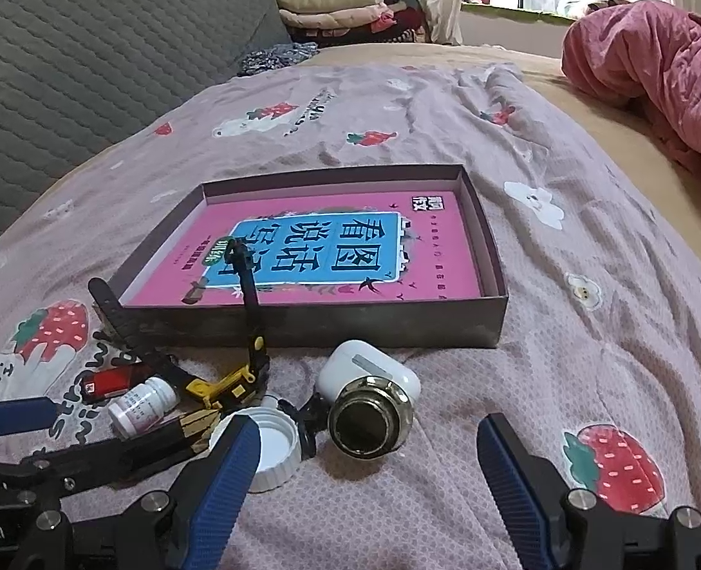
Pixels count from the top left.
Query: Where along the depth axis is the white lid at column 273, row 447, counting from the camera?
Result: The camera is 20.3 cm from the white lid at column 273, row 447.
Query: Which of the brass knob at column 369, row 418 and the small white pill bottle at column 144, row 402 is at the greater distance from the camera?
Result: The small white pill bottle, I'd say.
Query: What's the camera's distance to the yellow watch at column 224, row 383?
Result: Somewhere near 22.3 cm.
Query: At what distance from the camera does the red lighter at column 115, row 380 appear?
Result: The depth is 24.6 cm.
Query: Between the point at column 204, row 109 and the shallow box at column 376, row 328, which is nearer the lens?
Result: The shallow box at column 376, row 328 is in front.
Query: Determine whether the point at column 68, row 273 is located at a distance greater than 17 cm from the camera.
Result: Yes.
